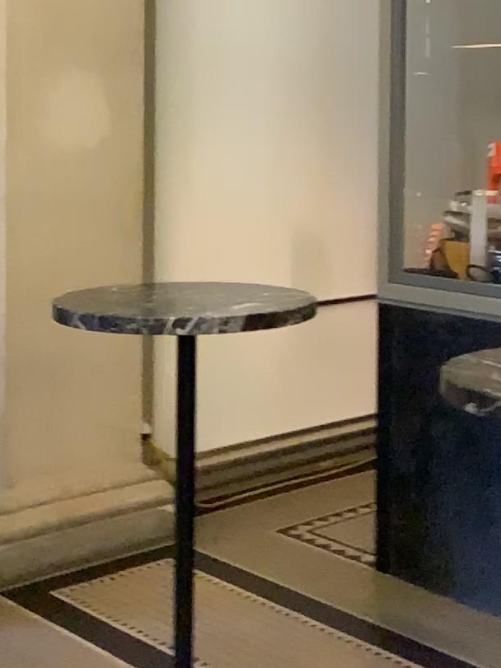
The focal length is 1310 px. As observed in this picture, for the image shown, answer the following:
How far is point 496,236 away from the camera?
4.48 meters

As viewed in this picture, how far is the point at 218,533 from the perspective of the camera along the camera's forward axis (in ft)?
16.3

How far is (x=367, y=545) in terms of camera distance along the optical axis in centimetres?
480

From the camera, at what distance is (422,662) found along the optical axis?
385 cm

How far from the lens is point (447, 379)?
7.57 ft

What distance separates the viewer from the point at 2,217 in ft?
14.7

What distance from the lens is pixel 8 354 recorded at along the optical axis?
4570 millimetres

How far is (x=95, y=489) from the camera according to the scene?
4.81m

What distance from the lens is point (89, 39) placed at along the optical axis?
460cm
